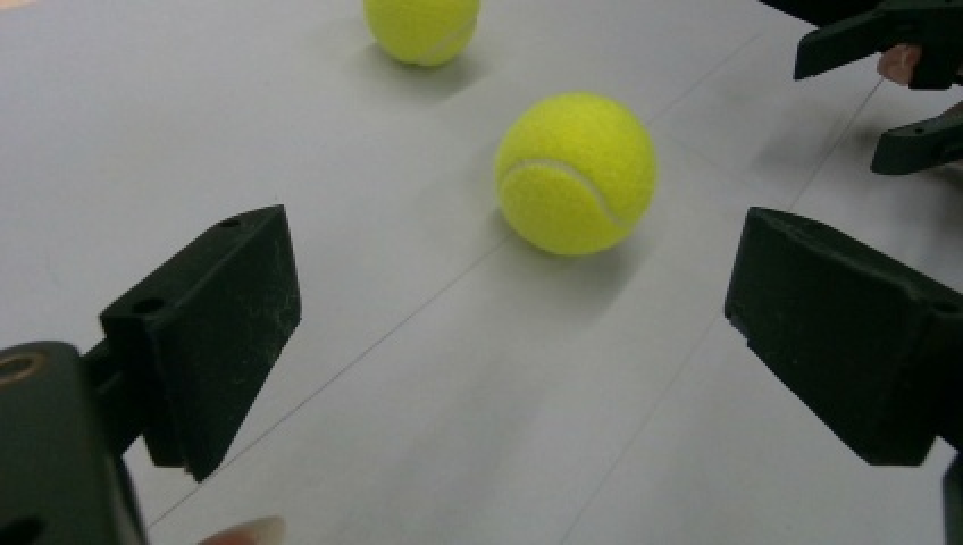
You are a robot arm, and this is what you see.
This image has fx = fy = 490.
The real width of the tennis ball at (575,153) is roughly 6 centimetres.
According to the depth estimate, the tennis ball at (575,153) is 18 centimetres from the camera.
